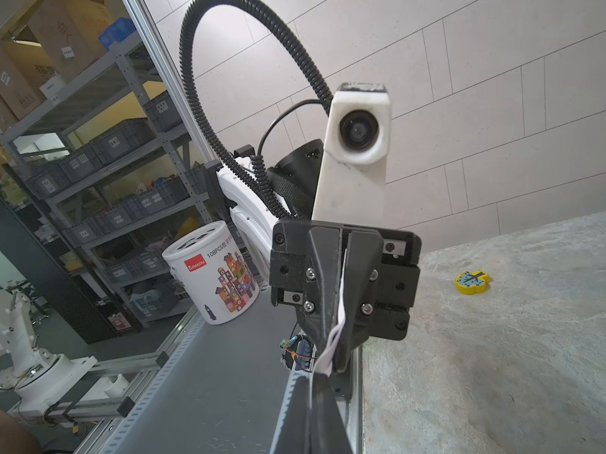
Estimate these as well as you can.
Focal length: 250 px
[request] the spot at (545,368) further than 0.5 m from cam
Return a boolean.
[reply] False
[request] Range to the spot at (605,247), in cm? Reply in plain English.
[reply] The spot at (605,247) lies at roughly 42.6 cm from the camera.
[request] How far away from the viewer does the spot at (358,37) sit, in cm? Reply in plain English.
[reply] The spot at (358,37) lies at roughly 55.0 cm from the camera.
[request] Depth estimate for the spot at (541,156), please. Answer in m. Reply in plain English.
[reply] The estimated depth of the spot at (541,156) from the camera is 0.544 m.
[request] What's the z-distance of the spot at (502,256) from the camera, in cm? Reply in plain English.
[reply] Measured from the camera, the spot at (502,256) is 50.3 cm away.
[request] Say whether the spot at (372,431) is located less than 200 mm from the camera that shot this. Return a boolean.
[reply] False
